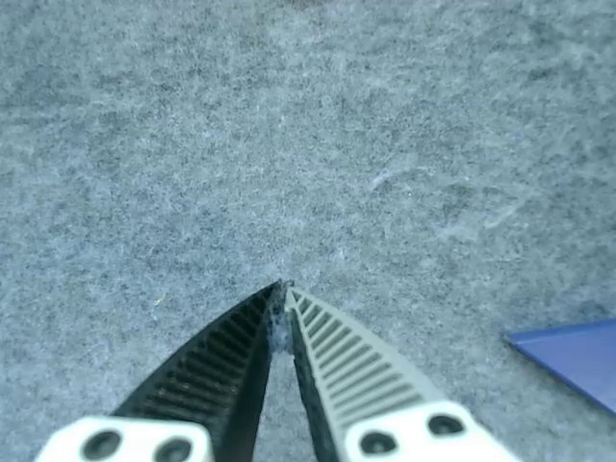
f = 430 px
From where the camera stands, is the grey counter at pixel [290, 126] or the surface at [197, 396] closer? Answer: The surface at [197, 396]
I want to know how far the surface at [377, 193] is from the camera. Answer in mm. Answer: 146 millimeters
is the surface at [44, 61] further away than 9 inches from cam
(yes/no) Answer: No
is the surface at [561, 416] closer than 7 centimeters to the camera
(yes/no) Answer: No
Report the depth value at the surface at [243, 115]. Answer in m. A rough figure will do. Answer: 0.15 meters
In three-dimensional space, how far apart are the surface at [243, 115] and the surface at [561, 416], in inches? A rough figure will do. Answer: 6 inches
